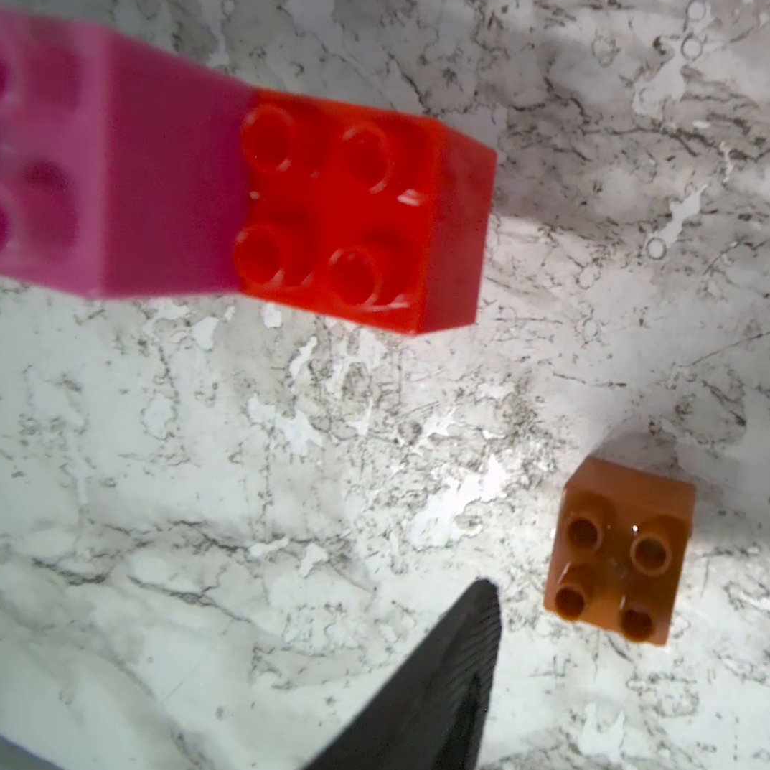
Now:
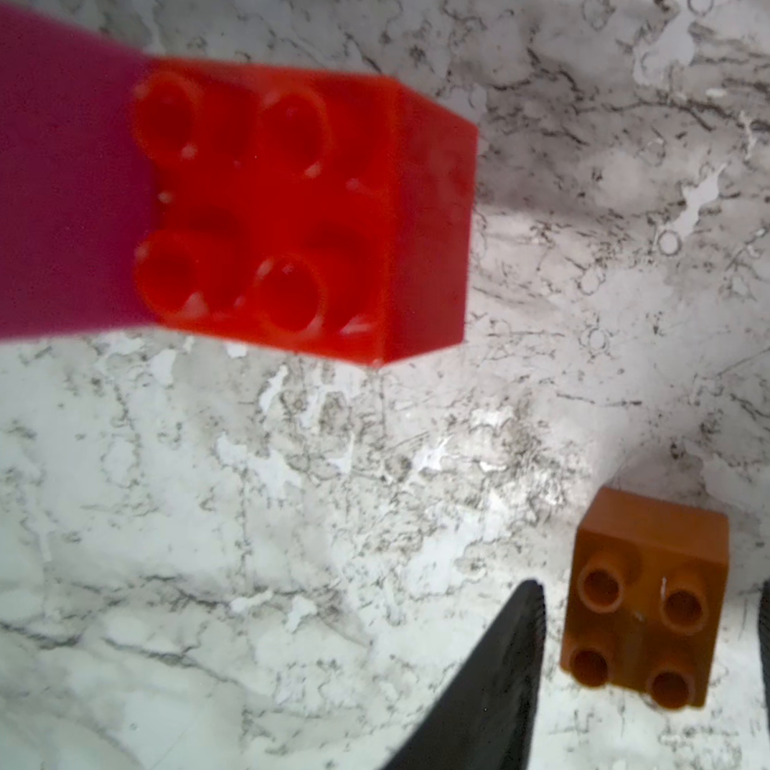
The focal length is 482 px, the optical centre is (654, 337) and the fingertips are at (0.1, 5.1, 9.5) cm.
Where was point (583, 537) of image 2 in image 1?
[569, 496]
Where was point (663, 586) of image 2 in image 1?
[635, 535]
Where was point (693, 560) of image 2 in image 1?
[662, 516]
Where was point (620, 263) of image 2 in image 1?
[613, 263]
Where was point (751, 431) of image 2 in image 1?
[719, 414]
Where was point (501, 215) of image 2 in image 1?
[514, 217]
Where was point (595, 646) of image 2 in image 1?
[574, 586]
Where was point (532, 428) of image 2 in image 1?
[530, 402]
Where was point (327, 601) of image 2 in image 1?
[338, 550]
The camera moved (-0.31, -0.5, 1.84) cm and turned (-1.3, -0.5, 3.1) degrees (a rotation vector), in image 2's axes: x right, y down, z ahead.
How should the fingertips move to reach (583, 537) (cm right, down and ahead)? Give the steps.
Same point in image 1: (569, 496)
Lens distortion: small
Corrected for the turn = (569, 496) rotated by (1.3, 0.5, -3.1) degrees = (582, 488)
Parallax in y = 488 - 537 = -49 px
Pixels from centre = 488 - 337 = 151 px
Depth = (focal length * move down - pixels from centre * move ahead) / parallax = (482 * (-0.5) - 151 * 1.84) / (-49) = (-241 - 277.84) / (-49) = -518.84 / (-49) = 10.6 cm
Right of the camera ~ -1.6 cm
Down from the camera ~ 4.1 cm
From the fingertips = (right, down, depth) - fingertips = (-1.6, 4.1, 10.6) - (0.1, 5.1, 9.5) = (-1.7, -1.0, 1.1) cm
Would the fingertips close on that exact spot? maybe
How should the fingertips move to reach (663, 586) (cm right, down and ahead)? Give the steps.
Same point in image 1: (635, 535)
Lens distortion: small
Corrected for the turn = (635, 535) rotated by (1.3, 0.5, -3.1) degrees = (650, 523)
Parallax in y = 523 - 586 = -63 px
Pixels from centre = 523 - 337 = 186 px
Depth = (focal length * move down - pixels from centre * move ahead) / parallax = (482 * (-0.5) - 186 * 1.84) / (-63) = (-241 - 342.24) / (-63) = -583.24 / (-63) = 9.3 cm
Right of the camera ~ 0.2 cm
Down from the camera ~ 4.5 cm
From the fingertips = (right, down, depth) - fingertips = (0.2, 4.5, 9.3) - (0.1, 5.1, 9.5) = (0.1, -0.6, -0.2) cm
Would the fingertips close on that exact spot? yes
